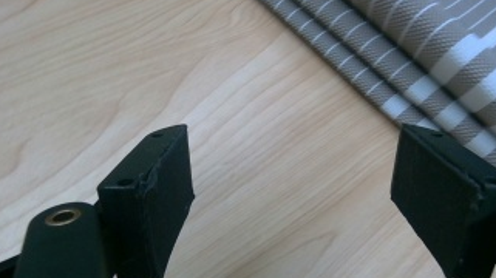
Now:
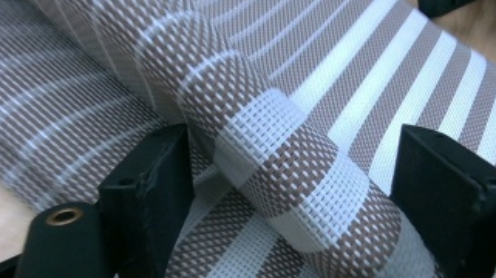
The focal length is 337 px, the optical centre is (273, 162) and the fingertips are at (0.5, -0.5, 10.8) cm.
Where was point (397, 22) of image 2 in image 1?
out of view
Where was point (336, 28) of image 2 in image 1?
[494, 19]
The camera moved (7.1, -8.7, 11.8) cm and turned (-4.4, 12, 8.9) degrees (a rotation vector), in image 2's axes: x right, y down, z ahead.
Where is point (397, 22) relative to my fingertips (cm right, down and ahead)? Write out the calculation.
Match in image 1: out of view, so can't triangulate
Estimated depth ≈ 20.4 cm
Right of the camera ≈ 7.6 cm
Down from the camera ≈ -8.6 cm
Offset = (right, down, depth) - fingertips = (7.6, -8.6, 20.4) - (0.5, -0.5, 10.8) = (7.1, -8.1, 9.6) cm
Between the fingers? no
